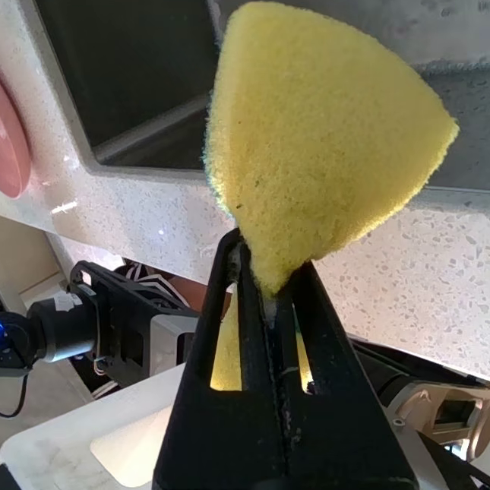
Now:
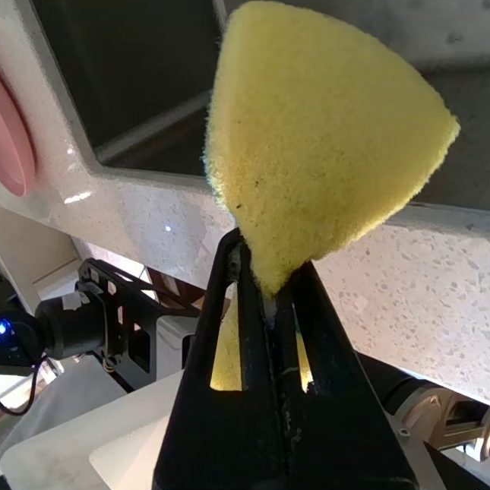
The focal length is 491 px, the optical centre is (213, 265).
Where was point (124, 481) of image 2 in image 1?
[126, 468]
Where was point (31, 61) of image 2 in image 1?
[33, 61]
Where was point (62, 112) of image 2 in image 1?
[62, 111]
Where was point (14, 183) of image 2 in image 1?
[8, 185]
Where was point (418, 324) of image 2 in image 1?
[417, 303]
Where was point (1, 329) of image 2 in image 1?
out of view
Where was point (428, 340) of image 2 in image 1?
[426, 319]
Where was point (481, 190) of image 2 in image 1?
[476, 173]
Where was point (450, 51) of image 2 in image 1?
[439, 56]
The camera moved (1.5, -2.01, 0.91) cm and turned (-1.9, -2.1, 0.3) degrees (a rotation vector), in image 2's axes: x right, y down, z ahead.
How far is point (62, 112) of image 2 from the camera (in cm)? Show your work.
Same point in image 1: (62, 111)
Lens distortion: small
With the camera's turn undone = (62, 111) rotated by (1.9, 2.1, -0.3) degrees = (79, 95)
Shift in x = 79 - 62 = 17 px
Pixels from centre = 79 - 213 = -134 px
Depth = (focal length · move right - pixels from centre · move ahead) / shift = (491 · 1.5 - (-134) · 0.91) / 17 = (736.5 - (-121.94)) / 17 = 858.44 / 17 = 50.5 cm
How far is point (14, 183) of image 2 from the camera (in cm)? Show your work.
Same point in image 1: (8, 185)
Lens distortion: small
With the camera's turn undone = (8, 185) rotated by (1.9, 2.1, -0.3) degrees = (27, 170)
Shift in x = 27 - 14 = 13 px
Pixels from centre = 27 - 213 = -186 px
Depth = (focal length · move right - pixels from centre · move ahead) / shift = (491 · 1.5 - (-186) · 0.91) / 13 = (736.5 - (-169.26)) / 13 = 905.76 / 13 = 69.7 cm
